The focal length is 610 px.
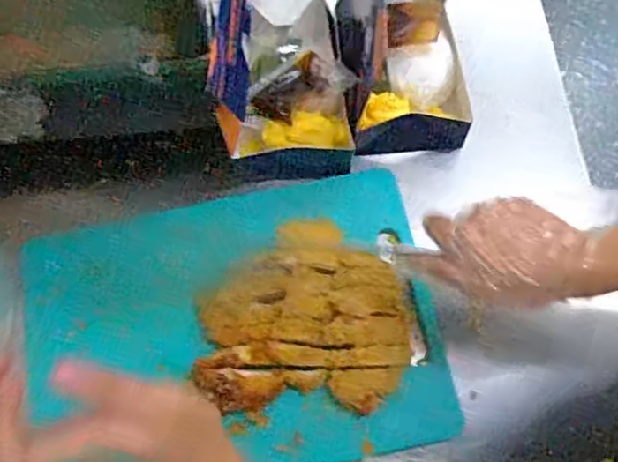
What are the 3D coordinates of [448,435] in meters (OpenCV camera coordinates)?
(0.115, 0.169, 0.504)

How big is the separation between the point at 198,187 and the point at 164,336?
14.2 centimetres

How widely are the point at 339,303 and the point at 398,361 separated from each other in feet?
0.223

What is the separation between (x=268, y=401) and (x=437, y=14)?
37.9 centimetres

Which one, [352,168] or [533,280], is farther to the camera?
[352,168]

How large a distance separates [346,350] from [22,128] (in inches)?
13.39

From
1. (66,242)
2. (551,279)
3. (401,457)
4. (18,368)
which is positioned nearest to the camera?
(18,368)

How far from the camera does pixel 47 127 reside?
0.540 m

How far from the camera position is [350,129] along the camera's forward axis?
1.810 feet

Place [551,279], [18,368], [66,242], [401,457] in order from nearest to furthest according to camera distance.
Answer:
[18,368] → [551,279] → [401,457] → [66,242]

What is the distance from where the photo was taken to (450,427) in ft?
1.666

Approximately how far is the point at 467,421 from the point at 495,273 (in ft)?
0.527

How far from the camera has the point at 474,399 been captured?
519 mm

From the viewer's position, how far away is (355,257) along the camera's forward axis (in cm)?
53.1

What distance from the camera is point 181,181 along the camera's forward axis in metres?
0.574

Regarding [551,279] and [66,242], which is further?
[66,242]

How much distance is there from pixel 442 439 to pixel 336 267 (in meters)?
0.166

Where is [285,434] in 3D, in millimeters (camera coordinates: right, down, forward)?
(-19, 164, 492)

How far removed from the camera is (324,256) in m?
0.529

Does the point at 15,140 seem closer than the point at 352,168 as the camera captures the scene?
Yes

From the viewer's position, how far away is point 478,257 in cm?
42.4

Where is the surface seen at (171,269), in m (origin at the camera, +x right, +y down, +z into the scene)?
(-0.124, 0.035, 0.552)

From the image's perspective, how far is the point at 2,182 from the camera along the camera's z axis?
1.746 feet
